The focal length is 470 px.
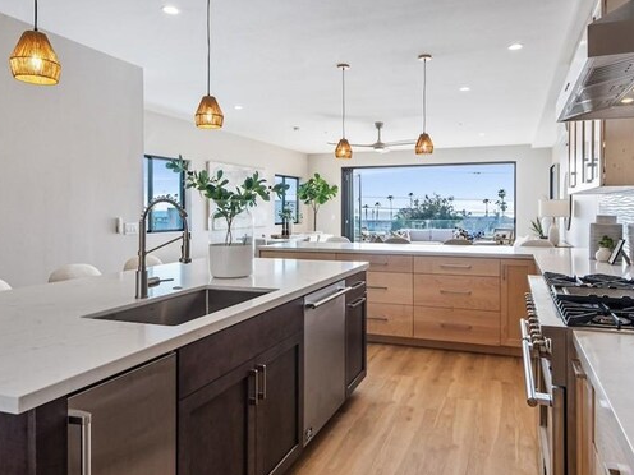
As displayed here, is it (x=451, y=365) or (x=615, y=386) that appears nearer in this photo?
(x=615, y=386)

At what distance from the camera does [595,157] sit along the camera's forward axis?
8.44ft

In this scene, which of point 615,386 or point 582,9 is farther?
point 582,9

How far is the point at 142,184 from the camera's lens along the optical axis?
469 centimetres

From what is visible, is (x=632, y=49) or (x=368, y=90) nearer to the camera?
(x=632, y=49)

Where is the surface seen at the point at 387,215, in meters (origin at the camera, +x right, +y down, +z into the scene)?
(1.75, -0.54, 11.44)

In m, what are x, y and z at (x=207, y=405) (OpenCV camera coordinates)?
(-0.32, 0.49, 1.39)

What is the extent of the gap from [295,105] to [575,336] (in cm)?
548

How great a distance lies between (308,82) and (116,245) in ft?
8.39

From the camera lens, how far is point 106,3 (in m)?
3.28

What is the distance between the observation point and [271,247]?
4.57m

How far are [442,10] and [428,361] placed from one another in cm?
257

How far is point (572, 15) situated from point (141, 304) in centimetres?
341

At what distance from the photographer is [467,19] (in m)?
3.39

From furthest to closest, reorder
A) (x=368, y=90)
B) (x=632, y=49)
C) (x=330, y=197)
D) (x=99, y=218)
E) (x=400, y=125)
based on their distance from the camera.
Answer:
(x=330, y=197), (x=400, y=125), (x=368, y=90), (x=99, y=218), (x=632, y=49)

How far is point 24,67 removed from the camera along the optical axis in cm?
223

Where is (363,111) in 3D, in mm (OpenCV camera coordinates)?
(659, -1749, 6577)

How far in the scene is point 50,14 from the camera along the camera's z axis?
3.48 m

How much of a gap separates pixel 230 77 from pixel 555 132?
17.7 ft

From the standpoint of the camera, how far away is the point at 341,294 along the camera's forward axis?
2483 millimetres

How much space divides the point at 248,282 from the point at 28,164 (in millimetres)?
2434

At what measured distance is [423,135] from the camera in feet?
16.5

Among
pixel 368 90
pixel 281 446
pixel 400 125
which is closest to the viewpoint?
pixel 281 446
